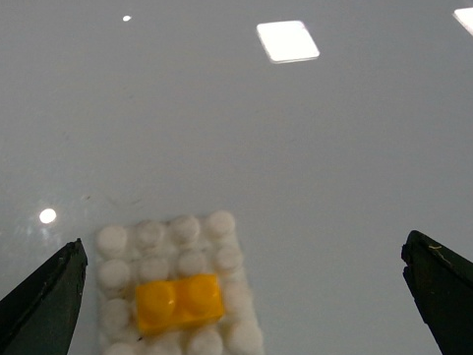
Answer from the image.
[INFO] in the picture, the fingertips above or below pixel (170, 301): above
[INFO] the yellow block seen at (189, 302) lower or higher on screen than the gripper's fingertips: lower
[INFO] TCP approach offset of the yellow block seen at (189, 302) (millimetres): 108
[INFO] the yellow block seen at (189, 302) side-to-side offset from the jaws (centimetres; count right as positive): -1.5
